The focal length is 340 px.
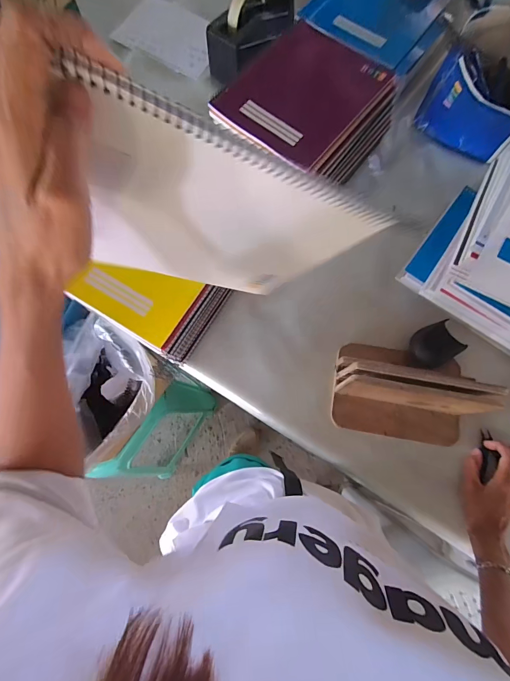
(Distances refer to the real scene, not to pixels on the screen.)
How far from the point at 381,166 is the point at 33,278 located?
645 millimetres

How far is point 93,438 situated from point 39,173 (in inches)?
23.45

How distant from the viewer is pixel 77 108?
0.565 feet

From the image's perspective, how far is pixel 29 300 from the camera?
201mm

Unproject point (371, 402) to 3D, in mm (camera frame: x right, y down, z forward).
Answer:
(184, 97, 537)

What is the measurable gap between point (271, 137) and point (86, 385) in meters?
0.537

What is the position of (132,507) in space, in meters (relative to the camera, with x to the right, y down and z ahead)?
(-0.429, 0.583, 1.192)

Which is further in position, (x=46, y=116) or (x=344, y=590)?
(x=344, y=590)

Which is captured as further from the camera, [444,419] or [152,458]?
[152,458]

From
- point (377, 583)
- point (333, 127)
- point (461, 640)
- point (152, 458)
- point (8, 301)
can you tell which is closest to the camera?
point (8, 301)

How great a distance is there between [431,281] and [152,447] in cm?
108.8

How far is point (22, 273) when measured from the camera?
0.194m

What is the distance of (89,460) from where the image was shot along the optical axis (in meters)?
0.607

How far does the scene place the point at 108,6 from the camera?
0.675 meters

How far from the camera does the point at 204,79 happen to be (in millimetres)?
672

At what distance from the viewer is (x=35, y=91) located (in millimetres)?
154

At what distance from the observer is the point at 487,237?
0.429 meters

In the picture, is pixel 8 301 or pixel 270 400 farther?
pixel 270 400

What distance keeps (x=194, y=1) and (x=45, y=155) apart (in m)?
0.815

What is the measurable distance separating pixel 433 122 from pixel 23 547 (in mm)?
829

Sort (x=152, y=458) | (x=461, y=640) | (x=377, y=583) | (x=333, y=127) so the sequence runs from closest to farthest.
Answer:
1. (x=461, y=640)
2. (x=377, y=583)
3. (x=333, y=127)
4. (x=152, y=458)

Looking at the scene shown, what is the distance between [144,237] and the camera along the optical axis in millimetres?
306

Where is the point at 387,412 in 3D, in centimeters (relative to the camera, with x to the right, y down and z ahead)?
(20.7, 11.2, 53.2)
